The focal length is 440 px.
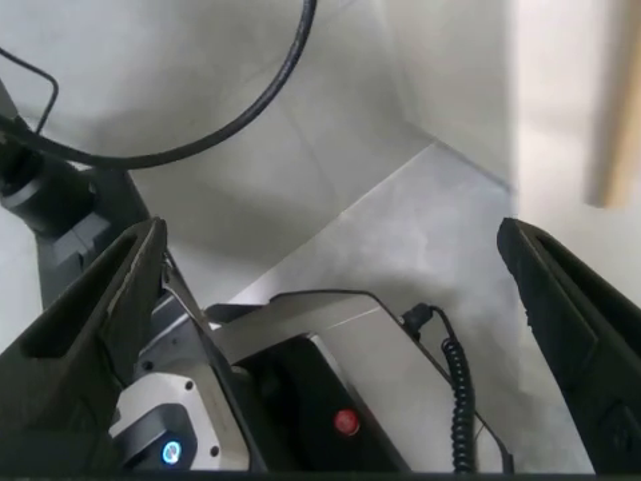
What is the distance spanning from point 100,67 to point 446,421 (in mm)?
610

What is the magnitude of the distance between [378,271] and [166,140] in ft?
1.50

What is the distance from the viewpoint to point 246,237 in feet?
2.79

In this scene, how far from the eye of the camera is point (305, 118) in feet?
2.43

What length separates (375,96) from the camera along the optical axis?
0.78 metres

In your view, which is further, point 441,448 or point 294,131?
point 294,131

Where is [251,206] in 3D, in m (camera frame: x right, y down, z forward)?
(-0.126, -0.063, 0.809)

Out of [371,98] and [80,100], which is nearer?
[80,100]

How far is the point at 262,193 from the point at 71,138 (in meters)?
0.32

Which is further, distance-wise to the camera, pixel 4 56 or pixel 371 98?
pixel 371 98

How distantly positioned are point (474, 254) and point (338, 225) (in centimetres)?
28.3

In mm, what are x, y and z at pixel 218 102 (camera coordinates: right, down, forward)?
(-153, -209, 656)

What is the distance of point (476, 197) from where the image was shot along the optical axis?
0.86 metres

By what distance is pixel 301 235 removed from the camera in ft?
3.00

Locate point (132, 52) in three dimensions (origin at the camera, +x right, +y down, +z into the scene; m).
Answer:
(-0.245, -0.246, 0.562)

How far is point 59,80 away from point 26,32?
62mm

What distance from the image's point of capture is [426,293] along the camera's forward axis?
0.80 m

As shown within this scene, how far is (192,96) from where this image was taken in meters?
0.63

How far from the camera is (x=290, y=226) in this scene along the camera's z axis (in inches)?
34.80

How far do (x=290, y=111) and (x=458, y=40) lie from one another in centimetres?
27.4

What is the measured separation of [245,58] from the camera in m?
0.63
